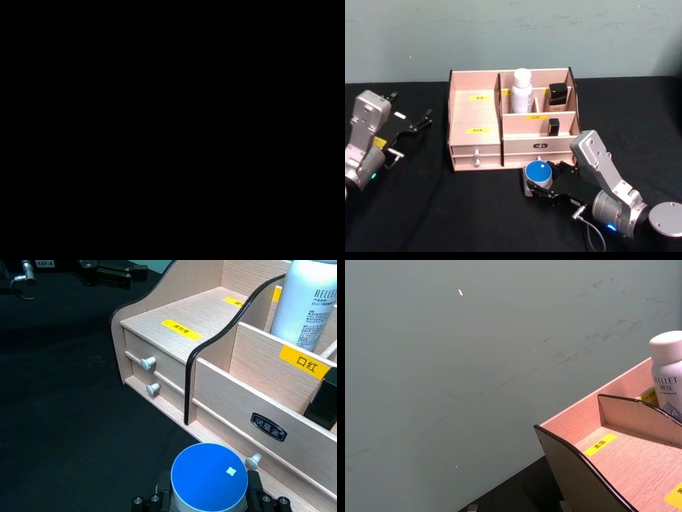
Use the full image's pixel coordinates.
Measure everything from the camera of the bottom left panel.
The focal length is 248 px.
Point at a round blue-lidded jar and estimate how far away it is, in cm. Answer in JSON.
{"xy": [210, 481], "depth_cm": 14.9}
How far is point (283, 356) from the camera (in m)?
0.214
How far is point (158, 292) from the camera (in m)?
0.282
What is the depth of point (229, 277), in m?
0.339
